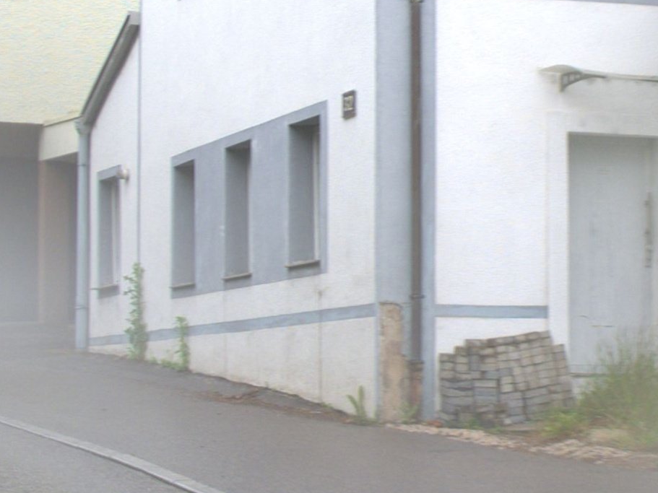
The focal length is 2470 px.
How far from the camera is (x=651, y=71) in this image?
65.3ft

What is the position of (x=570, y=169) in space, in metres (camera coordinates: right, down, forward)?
(1.91, -0.61, 19.58)

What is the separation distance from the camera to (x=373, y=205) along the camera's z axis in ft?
64.5

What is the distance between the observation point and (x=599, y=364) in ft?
65.4

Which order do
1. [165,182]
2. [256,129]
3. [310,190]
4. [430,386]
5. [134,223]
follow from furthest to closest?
[134,223], [165,182], [256,129], [310,190], [430,386]

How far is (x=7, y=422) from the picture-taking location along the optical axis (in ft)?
68.2

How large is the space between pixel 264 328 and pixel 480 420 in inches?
149

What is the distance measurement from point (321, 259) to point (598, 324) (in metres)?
2.71

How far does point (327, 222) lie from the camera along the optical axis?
21403 mm

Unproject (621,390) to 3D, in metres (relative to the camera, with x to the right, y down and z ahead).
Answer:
(2.07, 1.01, 17.43)

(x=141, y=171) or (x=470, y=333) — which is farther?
(x=141, y=171)

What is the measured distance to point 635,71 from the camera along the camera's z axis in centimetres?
1984

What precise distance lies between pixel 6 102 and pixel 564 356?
1688 cm

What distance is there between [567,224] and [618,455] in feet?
12.1

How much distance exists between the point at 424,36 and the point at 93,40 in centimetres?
1666

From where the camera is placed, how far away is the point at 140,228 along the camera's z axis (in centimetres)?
2698

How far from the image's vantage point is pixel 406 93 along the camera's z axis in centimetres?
1926

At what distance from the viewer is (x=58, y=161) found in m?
38.7

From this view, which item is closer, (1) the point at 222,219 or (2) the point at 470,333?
(2) the point at 470,333

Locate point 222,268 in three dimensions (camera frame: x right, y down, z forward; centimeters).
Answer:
(-103, 21, 2383)

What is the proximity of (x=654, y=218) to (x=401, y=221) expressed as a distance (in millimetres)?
2299

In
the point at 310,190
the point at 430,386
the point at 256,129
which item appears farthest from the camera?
the point at 256,129
